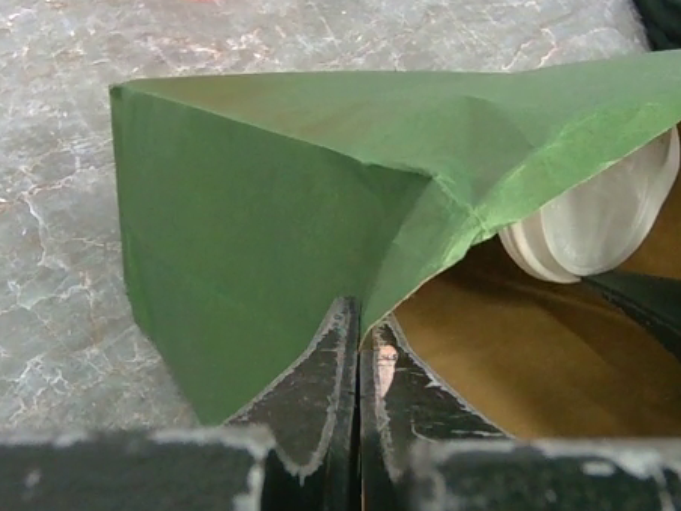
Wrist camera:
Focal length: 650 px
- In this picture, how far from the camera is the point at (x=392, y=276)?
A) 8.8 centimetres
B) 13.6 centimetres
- B)
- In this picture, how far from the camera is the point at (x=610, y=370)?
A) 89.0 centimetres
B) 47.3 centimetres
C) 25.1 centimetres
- C)
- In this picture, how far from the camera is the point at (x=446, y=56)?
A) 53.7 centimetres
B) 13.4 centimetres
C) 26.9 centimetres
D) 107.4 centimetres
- A)
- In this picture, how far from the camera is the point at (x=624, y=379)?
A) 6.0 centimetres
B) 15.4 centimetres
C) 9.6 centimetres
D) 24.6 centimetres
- D)
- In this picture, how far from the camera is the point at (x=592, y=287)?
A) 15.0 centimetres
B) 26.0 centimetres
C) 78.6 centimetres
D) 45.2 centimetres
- B)
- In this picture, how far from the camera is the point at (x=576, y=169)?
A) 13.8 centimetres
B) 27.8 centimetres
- A)
